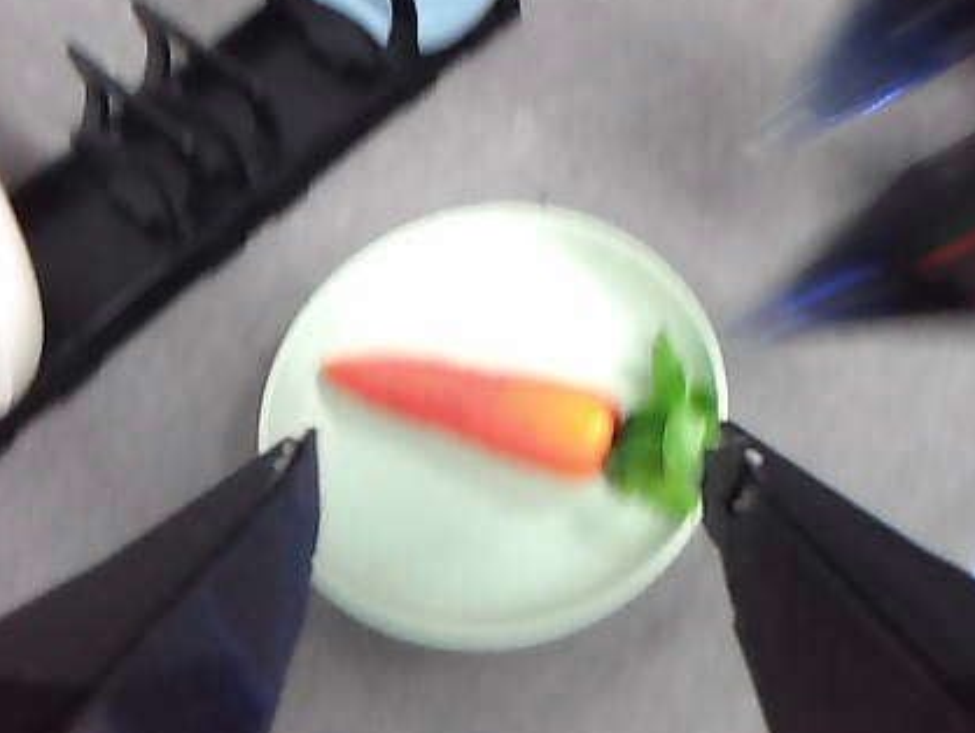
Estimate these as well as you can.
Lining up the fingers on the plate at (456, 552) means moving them 2.5 centimetres left and 19.9 centimetres down.
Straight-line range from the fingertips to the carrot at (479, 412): 31.1 centimetres.
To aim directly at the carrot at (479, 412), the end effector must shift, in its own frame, down.
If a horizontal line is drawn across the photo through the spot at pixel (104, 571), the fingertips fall above it.
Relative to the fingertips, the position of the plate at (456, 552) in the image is lower.
